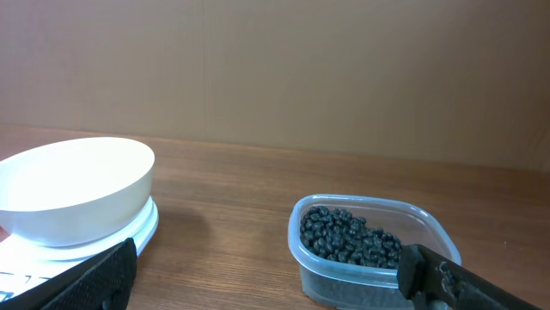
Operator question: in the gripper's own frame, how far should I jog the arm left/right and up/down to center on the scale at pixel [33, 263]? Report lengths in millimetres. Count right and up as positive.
(-246, -148)
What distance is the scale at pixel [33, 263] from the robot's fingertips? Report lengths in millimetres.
318
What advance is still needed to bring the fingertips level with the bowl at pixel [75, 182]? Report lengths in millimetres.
245
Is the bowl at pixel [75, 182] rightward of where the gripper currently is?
No
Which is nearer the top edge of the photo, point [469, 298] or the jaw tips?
The jaw tips
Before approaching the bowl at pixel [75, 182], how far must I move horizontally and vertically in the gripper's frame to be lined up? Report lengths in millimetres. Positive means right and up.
(-264, -115)
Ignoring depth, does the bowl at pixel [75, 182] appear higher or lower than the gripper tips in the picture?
Higher
